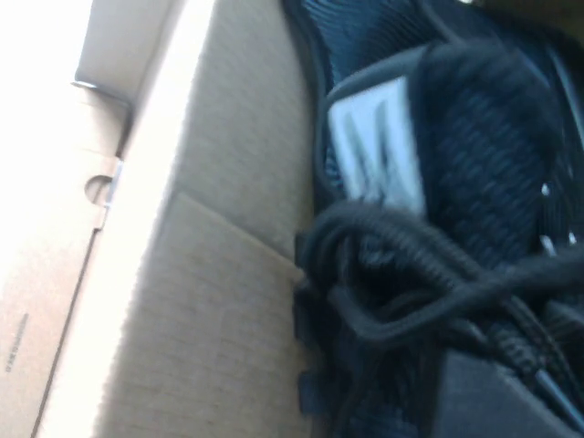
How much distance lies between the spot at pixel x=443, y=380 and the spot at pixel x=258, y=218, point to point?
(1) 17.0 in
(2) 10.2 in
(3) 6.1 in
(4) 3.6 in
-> (4) 3.6 in
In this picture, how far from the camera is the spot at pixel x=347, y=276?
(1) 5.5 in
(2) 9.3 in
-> (1) 5.5 in
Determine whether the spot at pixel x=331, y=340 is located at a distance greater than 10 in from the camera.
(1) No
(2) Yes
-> (1) No
